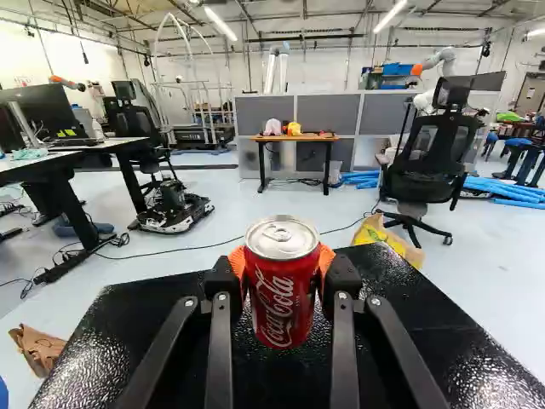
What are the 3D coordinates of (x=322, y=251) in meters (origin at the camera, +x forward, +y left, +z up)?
(0.169, -0.034, -0.031)

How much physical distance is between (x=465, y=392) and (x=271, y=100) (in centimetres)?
292.1

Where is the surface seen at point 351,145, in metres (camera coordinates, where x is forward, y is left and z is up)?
(2.848, -0.985, 0.973)

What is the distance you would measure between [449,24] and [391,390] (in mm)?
9257

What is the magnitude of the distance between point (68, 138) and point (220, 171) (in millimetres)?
2154

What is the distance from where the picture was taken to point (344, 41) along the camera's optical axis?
6033 mm

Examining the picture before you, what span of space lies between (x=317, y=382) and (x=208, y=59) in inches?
310.53

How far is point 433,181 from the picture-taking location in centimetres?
144.7

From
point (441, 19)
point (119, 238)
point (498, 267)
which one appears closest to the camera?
point (498, 267)

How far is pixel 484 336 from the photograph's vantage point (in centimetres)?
22.3

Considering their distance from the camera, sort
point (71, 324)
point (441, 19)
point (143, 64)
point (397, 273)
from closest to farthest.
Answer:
point (397, 273) < point (71, 324) < point (441, 19) < point (143, 64)

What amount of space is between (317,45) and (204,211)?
676.4 cm

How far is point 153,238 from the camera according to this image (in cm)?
179.2

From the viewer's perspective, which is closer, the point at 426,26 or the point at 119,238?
the point at 119,238

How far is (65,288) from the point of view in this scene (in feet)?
4.26

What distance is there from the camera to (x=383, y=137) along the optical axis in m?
2.81

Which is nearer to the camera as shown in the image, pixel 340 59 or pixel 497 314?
pixel 497 314

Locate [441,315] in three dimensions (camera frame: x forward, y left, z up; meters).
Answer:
(0.249, -0.199, -0.125)

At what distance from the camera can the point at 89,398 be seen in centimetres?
17.4

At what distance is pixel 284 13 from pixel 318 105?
529.9 cm

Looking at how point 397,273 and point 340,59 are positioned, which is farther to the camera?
point 340,59

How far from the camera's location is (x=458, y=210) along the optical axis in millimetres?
2172

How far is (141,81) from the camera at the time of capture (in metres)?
6.78
